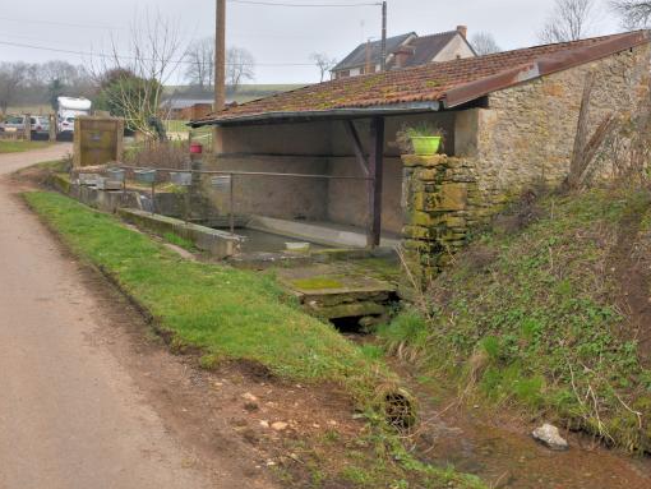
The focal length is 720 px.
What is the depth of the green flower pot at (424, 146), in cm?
932.4
